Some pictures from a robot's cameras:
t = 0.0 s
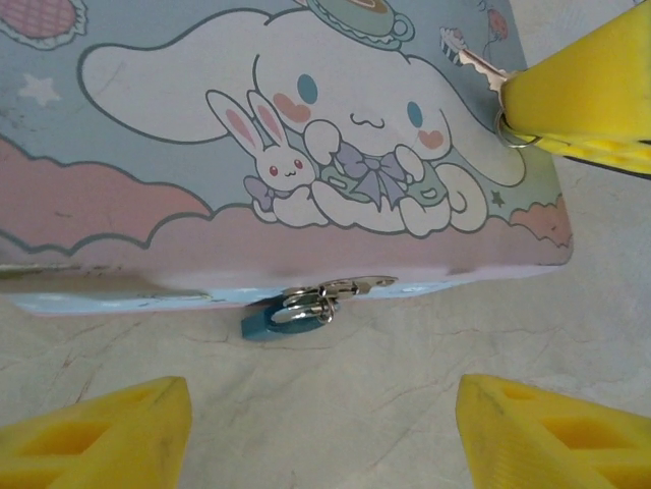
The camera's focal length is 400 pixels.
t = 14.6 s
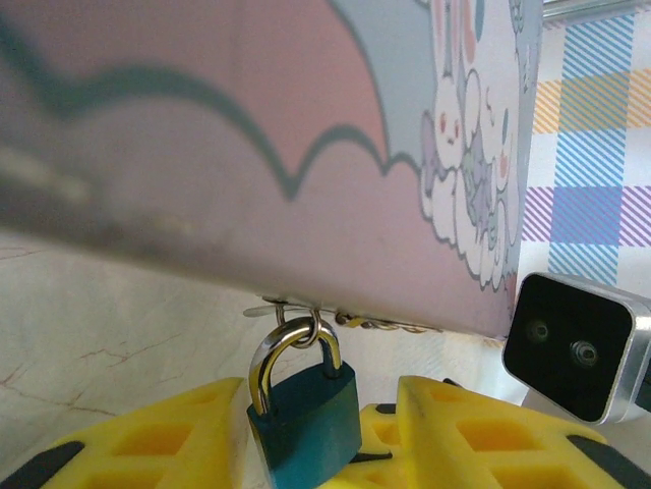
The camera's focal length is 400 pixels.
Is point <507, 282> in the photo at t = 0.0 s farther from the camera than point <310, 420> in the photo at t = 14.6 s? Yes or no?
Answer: yes
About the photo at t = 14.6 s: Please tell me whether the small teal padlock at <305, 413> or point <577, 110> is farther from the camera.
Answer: point <577, 110>
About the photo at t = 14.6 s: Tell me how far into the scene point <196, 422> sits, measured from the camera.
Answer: 7 centimetres
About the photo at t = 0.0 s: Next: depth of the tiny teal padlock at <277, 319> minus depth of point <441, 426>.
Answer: -5 centimetres
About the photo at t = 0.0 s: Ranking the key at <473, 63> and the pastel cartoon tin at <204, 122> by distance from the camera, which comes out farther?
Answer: the key
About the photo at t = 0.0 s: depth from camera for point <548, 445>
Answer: 6 centimetres
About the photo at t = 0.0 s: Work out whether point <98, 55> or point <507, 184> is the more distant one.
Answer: point <507, 184>
